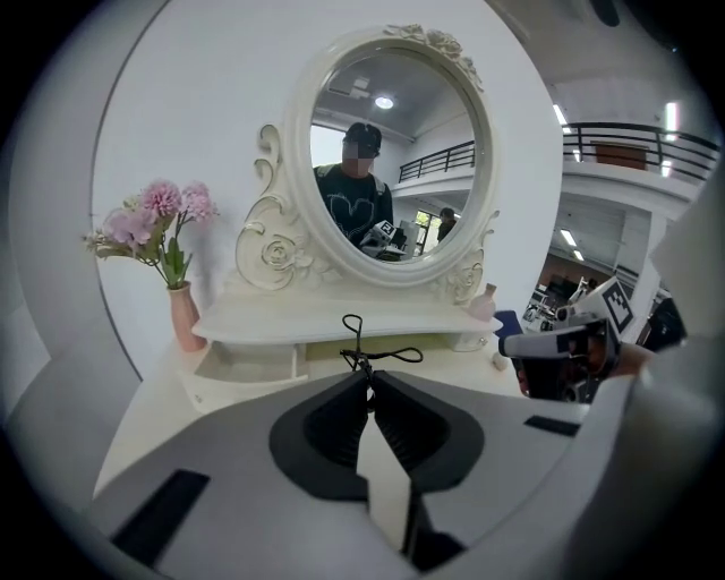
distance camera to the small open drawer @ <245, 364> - 0.254 meters
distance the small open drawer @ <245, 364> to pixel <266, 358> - 0.043 meters
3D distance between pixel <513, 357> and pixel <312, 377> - 0.305 meters
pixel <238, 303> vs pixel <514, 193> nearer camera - Pixel <238, 303>
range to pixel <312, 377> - 0.282 meters
